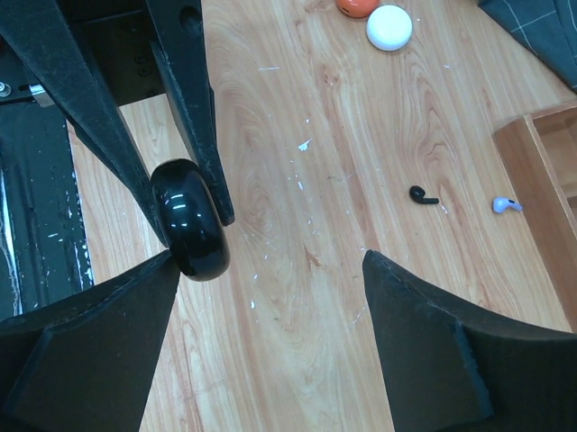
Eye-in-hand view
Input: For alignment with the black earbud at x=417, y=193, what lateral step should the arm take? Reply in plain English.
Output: Approximately 14 cm right.
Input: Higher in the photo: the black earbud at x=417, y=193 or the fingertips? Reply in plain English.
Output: In the photo, the black earbud at x=417, y=193 appears higher than the fingertips.
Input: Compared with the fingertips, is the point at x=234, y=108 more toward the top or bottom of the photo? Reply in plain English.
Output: The point at x=234, y=108 is closer to the top edge than the fingertips.
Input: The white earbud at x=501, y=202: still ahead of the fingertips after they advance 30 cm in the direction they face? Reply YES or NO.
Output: NO
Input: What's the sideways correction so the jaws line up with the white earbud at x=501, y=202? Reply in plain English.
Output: Probably 23 cm right.
